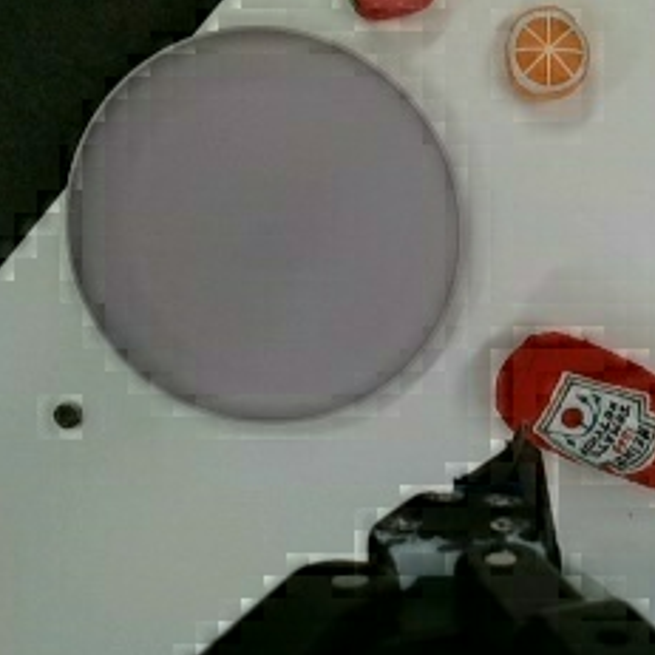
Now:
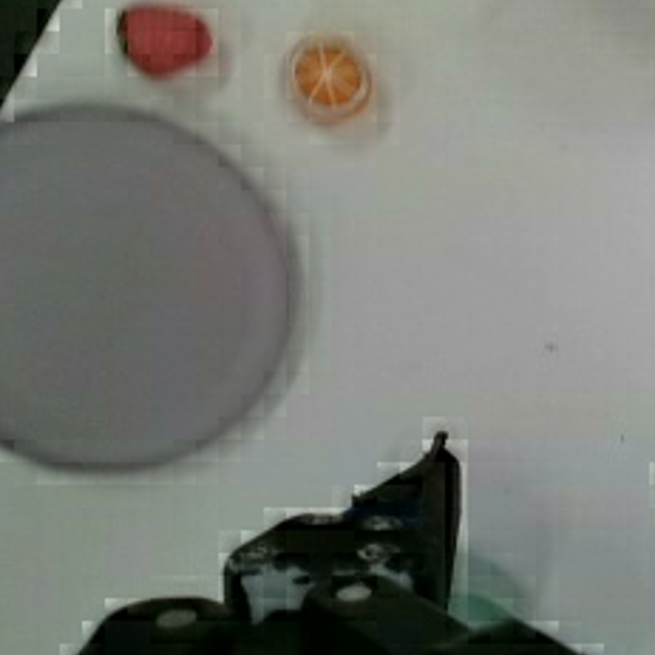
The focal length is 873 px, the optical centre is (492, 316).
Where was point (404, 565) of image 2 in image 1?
on the gripper
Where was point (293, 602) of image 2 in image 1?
on the gripper
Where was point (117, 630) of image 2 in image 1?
on the gripper
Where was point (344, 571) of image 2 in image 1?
on the gripper
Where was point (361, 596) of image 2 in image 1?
on the gripper
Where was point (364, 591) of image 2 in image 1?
on the gripper
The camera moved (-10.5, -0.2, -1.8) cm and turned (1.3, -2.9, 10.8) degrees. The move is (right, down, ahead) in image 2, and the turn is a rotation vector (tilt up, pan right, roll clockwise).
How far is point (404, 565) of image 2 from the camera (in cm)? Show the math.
Match in image 1: it moves with the camera, so can't triangulate
Depth by eye ≈ 11.1 cm
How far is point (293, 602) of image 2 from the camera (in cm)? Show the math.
Match in image 1: it moves with the camera, so can't triangulate
Depth by eye ≈ 10.5 cm
